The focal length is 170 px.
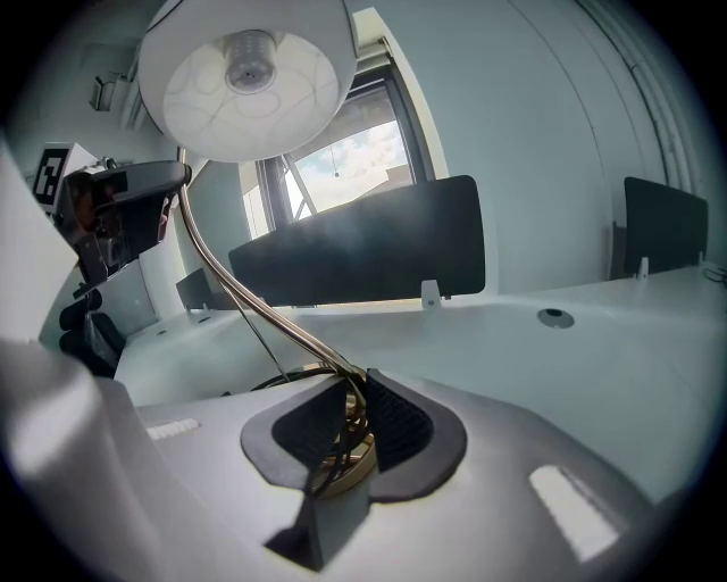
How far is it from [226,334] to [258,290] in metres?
0.182

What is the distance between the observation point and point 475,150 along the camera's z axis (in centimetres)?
28.4

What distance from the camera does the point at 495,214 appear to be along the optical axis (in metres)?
0.317

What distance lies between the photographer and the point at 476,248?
11.49 inches

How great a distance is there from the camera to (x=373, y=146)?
2.071 ft

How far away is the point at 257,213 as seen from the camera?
78.0 cm

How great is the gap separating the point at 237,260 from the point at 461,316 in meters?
0.699

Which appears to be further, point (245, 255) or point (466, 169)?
point (245, 255)

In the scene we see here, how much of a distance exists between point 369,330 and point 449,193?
0.304 m

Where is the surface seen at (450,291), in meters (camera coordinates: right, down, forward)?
(0.186, 0.007, 0.338)

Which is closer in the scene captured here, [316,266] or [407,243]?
[407,243]

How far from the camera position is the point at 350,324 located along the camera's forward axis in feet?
1.224

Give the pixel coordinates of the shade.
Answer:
(251, 71)

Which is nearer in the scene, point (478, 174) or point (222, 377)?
point (222, 377)

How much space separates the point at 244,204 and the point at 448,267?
3.070 ft

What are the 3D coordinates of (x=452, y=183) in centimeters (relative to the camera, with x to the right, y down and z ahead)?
(16.8, -19.4, 26.8)

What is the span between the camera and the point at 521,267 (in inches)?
13.07

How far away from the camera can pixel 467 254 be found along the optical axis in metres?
0.301
